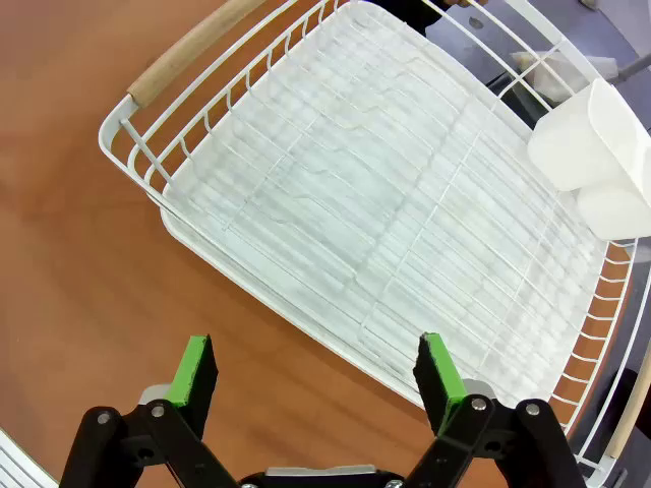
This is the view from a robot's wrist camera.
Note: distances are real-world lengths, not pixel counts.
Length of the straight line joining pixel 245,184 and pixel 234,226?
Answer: About 3.6 cm, straight-line.
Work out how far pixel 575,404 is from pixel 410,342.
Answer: Just about 22.5 cm.
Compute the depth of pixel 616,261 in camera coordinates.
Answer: Roughly 37.3 cm from the viewpoint.
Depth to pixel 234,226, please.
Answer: Roughly 29.4 cm from the viewpoint.
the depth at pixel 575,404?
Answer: Depth: 31.9 cm.
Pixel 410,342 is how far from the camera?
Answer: It's 30.9 cm away.
